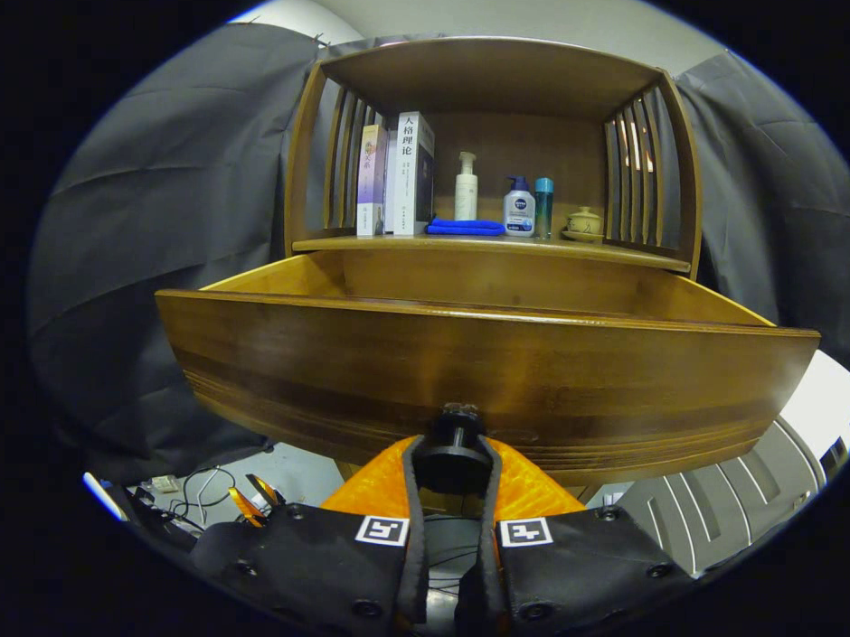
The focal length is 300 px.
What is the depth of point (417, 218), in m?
0.469
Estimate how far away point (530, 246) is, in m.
0.309
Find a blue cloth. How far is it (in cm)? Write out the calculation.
Position in the image: (442, 227)
Endpoints: (428, 226), (504, 228)
Span in the image = sqrt((504 - 428)^2 + (228 - 226)^2) = 76 px
Real span ≈ 13.2 cm
Depth = focal length * real span / span in the image = 300 * 13.2 / 76 = 52.1 cm
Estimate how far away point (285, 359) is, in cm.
14.8
